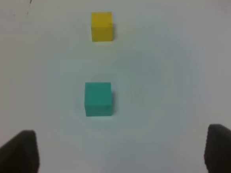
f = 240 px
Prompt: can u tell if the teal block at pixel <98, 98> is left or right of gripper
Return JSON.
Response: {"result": "left"}

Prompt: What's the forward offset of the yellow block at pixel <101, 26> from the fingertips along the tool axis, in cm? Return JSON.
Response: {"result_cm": 34.9}

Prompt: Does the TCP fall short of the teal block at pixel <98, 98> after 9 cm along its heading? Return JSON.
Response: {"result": true}

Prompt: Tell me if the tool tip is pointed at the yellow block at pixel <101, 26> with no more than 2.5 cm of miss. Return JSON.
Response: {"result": true}

